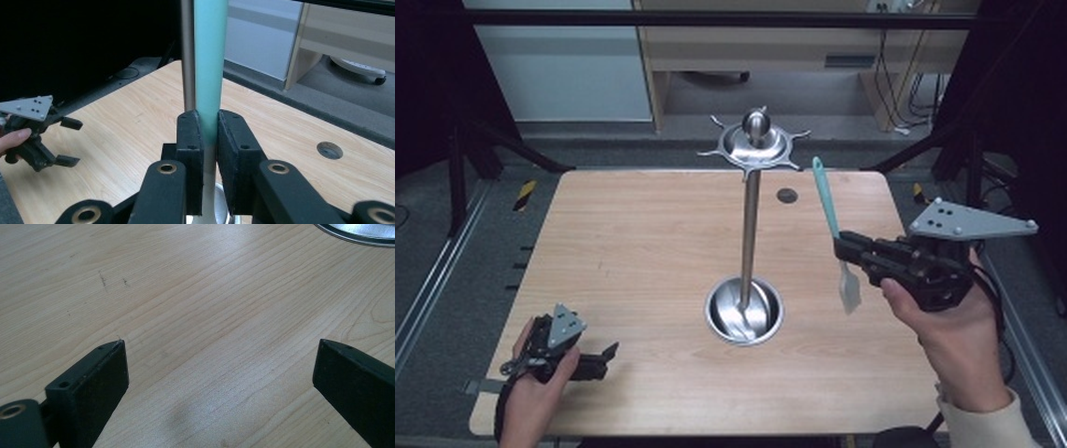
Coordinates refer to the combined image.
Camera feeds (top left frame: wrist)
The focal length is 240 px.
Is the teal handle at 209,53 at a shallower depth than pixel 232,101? Yes
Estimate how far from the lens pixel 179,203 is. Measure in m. 0.056 m
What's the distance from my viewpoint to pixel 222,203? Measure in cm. 41.4 cm
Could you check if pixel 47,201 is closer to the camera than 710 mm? Yes
